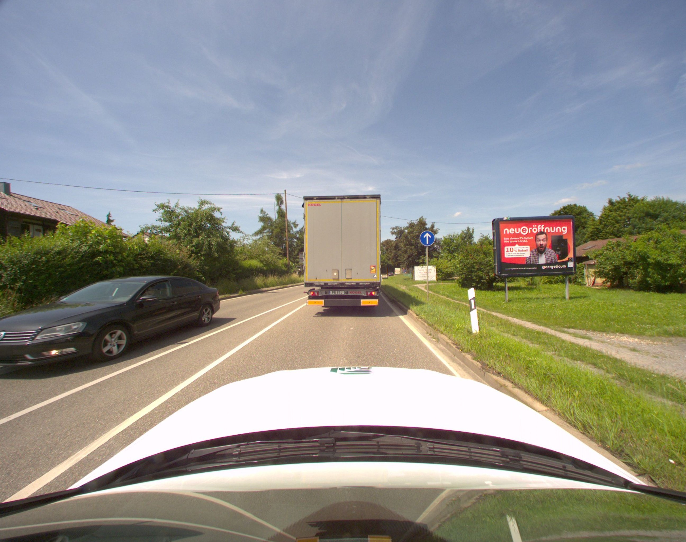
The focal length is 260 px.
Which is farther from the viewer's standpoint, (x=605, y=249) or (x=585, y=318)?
(x=605, y=249)

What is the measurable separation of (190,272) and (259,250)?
11.8 meters

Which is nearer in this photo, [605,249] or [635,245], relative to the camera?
[635,245]

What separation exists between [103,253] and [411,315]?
37.6 feet

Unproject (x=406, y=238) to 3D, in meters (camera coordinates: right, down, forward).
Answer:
(8.19, -4.26, 35.69)

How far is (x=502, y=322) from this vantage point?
8165mm

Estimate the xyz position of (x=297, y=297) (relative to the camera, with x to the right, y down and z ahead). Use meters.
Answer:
(-2.92, 1.63, 14.84)

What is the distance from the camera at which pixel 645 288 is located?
14.5m

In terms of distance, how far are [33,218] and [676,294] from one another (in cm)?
4502

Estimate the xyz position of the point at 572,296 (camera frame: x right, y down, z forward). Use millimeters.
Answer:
(11965, 1397, 13669)

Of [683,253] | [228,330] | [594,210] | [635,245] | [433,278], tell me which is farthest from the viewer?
[594,210]

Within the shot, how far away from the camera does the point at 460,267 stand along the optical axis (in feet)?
64.1

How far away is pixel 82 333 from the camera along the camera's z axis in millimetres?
4647

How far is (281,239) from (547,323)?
39.6 metres

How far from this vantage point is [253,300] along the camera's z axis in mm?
13691

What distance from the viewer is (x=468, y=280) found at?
66.7 feet

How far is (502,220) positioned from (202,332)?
13.1 m

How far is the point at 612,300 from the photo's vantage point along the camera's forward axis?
11.5 meters

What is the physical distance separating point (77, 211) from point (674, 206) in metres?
76.1

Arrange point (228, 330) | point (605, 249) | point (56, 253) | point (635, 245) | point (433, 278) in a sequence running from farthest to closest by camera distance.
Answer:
point (433, 278)
point (605, 249)
point (635, 245)
point (56, 253)
point (228, 330)

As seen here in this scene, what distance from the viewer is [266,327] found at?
274 inches

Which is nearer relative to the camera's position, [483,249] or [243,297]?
[243,297]

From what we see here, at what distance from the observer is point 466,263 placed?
18.7m
